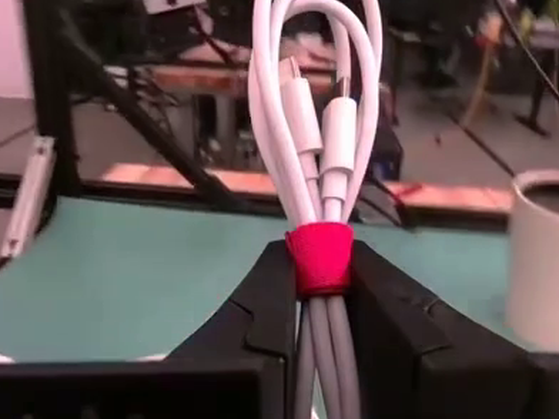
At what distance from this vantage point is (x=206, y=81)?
5.337ft

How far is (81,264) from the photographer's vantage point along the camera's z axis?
515mm

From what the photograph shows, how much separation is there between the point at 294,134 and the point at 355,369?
0.053m

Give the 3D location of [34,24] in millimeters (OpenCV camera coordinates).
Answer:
(-282, -213, 525)

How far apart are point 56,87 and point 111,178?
172 millimetres

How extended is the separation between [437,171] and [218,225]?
2.680 m

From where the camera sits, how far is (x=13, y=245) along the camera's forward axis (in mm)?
540

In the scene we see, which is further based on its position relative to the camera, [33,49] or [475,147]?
[475,147]

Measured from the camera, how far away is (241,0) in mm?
255

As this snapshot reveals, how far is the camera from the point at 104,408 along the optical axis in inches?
1.38

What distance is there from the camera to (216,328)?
67 millimetres

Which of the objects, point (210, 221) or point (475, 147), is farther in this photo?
point (475, 147)

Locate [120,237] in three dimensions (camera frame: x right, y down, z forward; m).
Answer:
(-0.192, 0.033, 0.564)

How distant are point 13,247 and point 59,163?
0.413ft

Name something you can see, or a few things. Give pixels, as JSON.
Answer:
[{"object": "red band", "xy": [321, 260]}]

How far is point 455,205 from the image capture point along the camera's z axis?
0.668 m

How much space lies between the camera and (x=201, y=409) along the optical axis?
0.035m

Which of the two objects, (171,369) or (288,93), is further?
(288,93)
